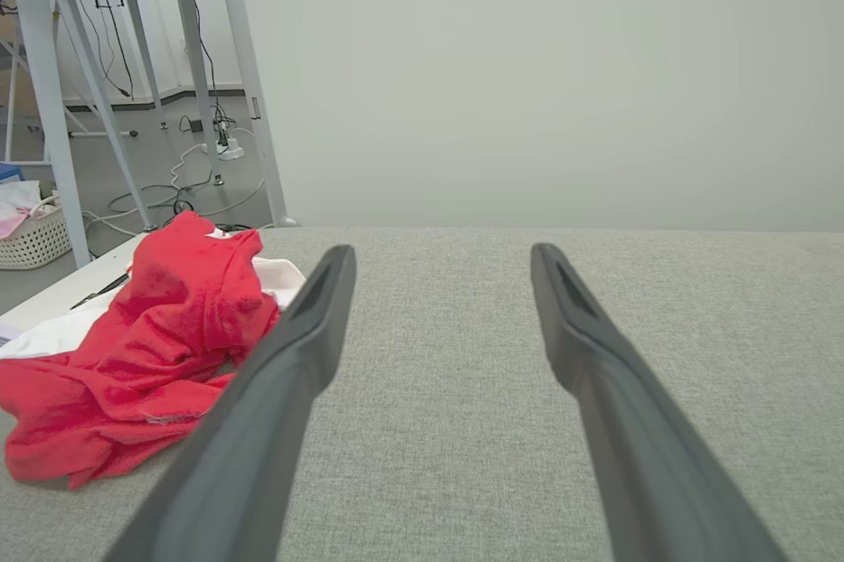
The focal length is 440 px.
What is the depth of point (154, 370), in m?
0.25
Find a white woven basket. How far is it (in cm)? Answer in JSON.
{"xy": [36, 245], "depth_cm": 112.0}
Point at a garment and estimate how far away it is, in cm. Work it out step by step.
Pixel: (104, 400)
Edges: (8, 467), (251, 265)
Span in pixels = √((251 − 8)² + (467 − 265)²) = 316 px
Actual span ≈ 16.7 cm
Distance from the camera = focal length × actual span / span in pixels = 440 × 16.7 / 316 = 23.3 cm
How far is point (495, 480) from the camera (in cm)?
22.8
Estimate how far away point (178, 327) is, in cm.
25.3
